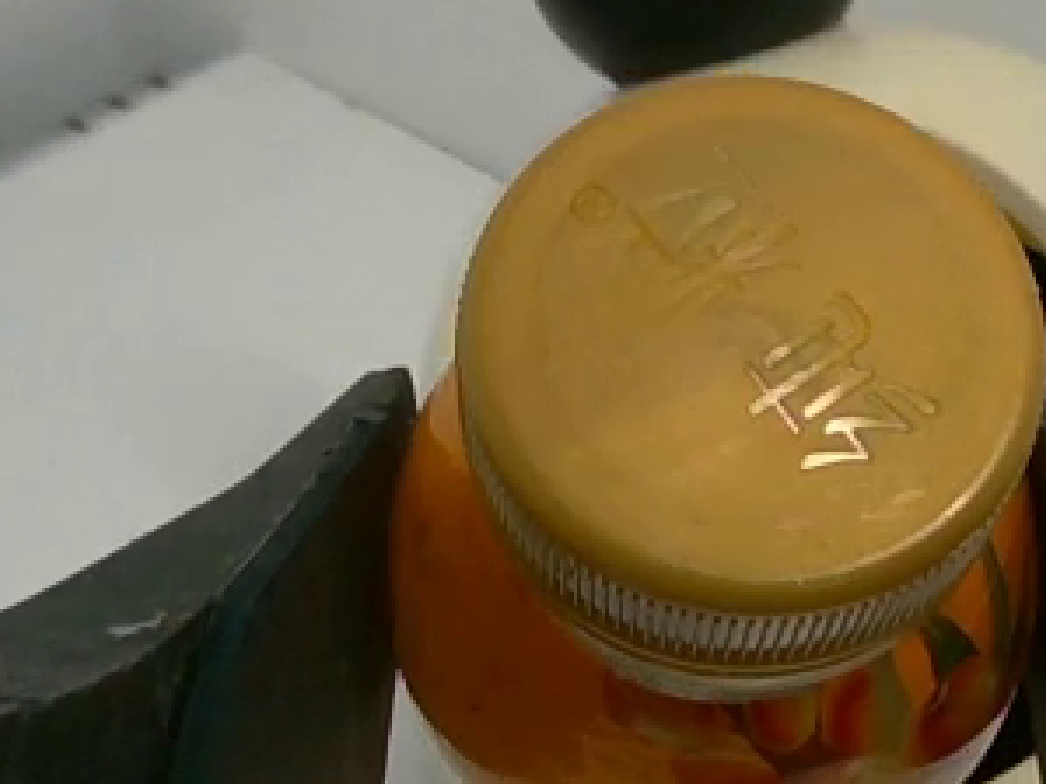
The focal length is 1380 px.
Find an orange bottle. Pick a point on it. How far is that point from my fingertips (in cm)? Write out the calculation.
Where the fingertips would meet: pixel (712, 415), depth ≈ 14.9 cm
Orange bottle: pixel (708, 554), depth ≈ 8.7 cm
Ahead = object depth − fingertip depth = 8.7 − 14.9 = -6.2 cm
Right of the fingertips ≈ 0.1 cm
Down from the fingertips ≈ -0.1 cm
Distance = √(ahead² + right² + down²) = √((-6.2)² + 0.1² + (-0.1)²) = 6.2 cm
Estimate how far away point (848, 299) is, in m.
0.099
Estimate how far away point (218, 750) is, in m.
0.085
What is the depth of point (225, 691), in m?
0.087
